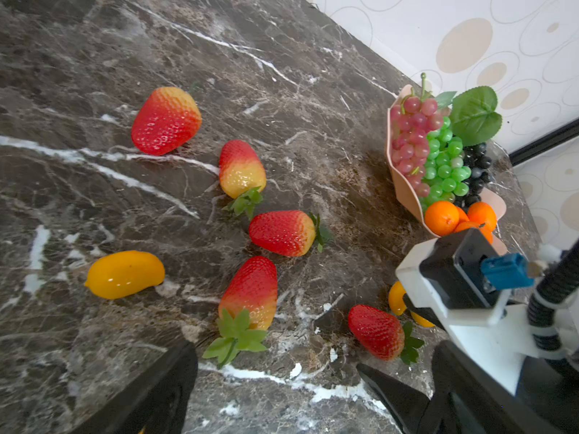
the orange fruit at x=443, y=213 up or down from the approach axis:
down
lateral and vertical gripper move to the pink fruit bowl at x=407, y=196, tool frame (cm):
11.3 to the right and 2.0 down
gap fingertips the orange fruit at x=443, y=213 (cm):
28.3
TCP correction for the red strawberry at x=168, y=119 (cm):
11.3 to the left and 6.5 up
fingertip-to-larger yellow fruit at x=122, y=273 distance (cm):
13.0
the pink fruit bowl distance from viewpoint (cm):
28.5
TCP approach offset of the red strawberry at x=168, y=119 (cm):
14.4
